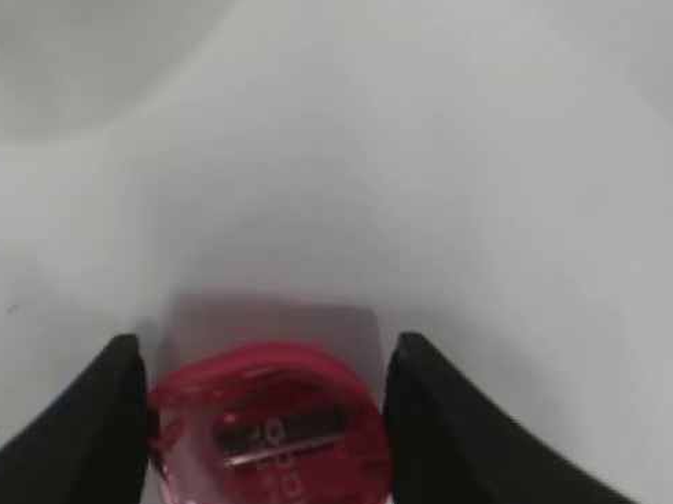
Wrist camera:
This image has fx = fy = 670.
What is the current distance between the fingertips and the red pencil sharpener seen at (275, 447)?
1.8 centimeters
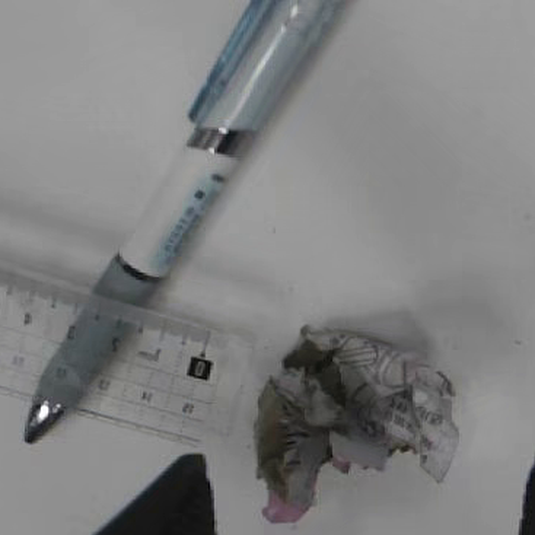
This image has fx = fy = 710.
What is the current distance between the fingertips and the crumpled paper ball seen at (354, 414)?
5.0 centimeters
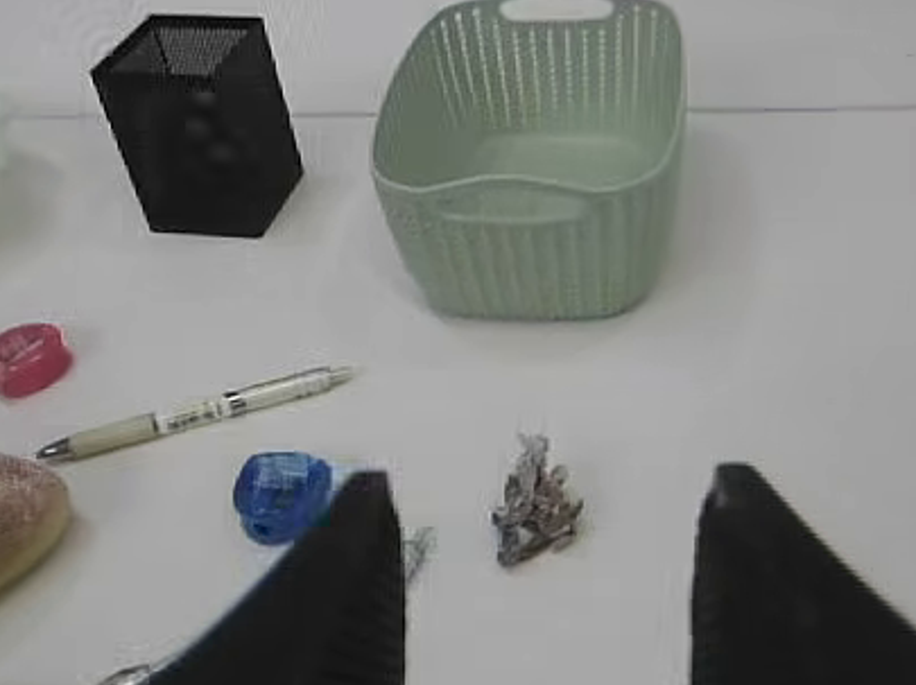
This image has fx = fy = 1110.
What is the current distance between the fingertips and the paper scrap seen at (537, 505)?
35.0 centimeters
